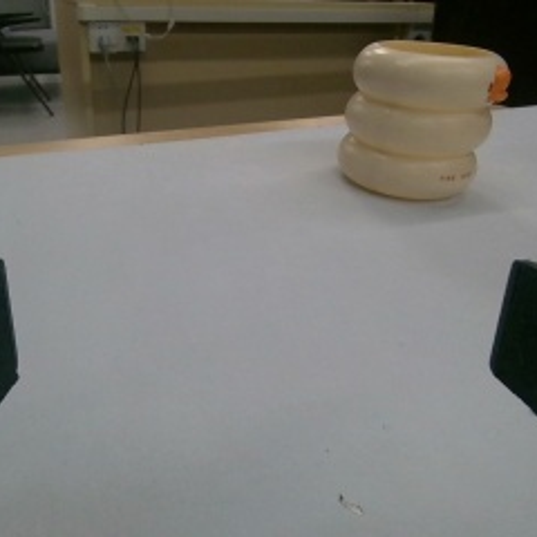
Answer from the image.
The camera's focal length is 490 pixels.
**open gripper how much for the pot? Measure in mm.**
98 millimeters.

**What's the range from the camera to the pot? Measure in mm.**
329 millimeters.

